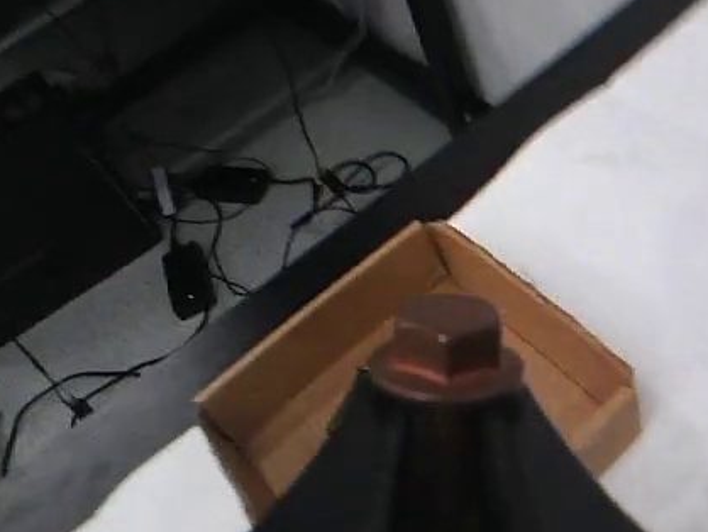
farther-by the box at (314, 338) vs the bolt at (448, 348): 35 cm
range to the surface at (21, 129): 160 cm
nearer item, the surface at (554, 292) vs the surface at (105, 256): The surface at (554, 292)
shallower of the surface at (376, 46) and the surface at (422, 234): The surface at (422, 234)
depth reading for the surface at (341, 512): 8 cm
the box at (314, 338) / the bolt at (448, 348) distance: 36 cm
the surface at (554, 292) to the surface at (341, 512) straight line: 41 cm
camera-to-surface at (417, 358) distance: 11 cm
